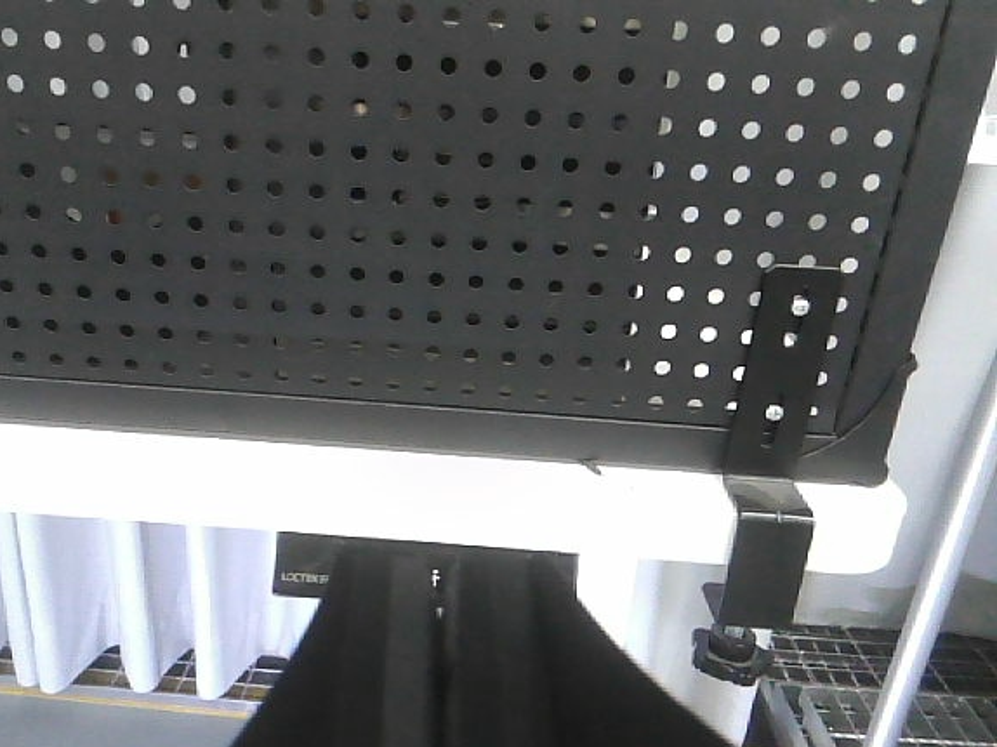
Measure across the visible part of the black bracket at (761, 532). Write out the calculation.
Real size ≈ 18.3 cm
Opposite edges: (735, 682), (809, 268)
Size in pixels = √((809 - 735)² + (682 - 268)²) = 421 px
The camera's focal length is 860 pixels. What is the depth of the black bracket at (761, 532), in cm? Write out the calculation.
Distance from the camera = focal length · real size / size in pixels = 860 · 18.3 / 421 = 37.4 cm
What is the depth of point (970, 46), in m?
0.302
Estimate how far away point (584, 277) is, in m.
0.345
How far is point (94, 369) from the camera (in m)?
0.373
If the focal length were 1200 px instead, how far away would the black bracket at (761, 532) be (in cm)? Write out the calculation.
Distance from the camera = focal length · real size / size in pixels = 1200 · 18.3 / 421 = 52.2 cm
